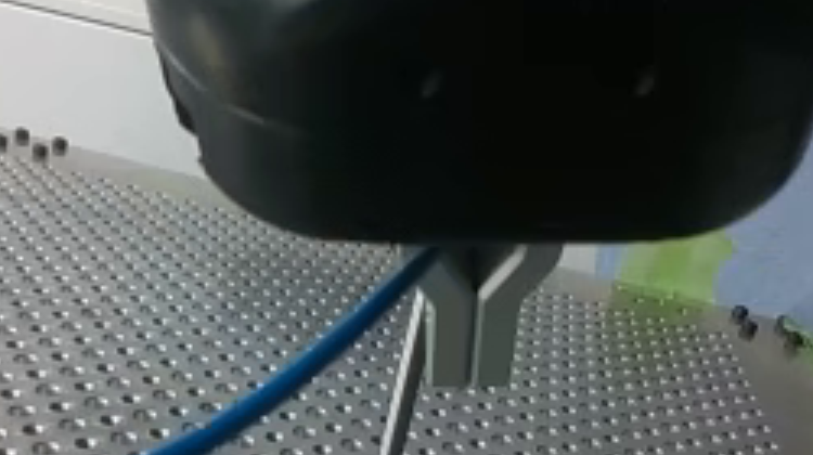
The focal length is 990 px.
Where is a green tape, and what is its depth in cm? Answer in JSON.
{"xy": [674, 268], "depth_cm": 70.6}
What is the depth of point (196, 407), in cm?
40.1
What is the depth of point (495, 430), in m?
0.438
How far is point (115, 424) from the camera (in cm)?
37.9
